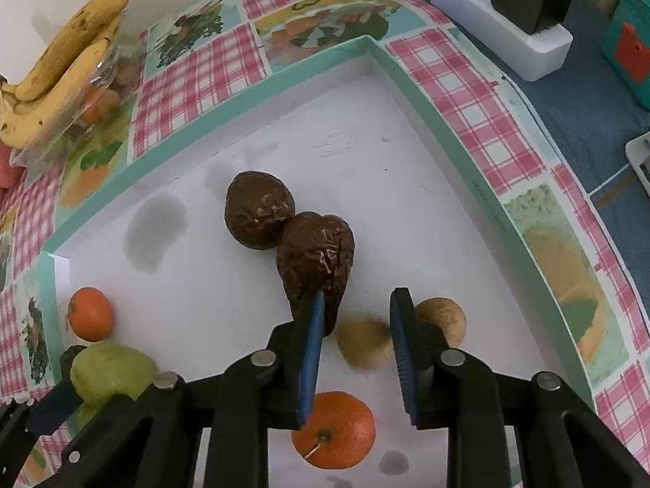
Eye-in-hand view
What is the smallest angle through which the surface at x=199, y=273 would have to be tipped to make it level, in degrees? 2°.
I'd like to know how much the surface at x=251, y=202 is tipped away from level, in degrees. 8°.
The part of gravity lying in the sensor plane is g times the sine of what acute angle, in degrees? 20°.
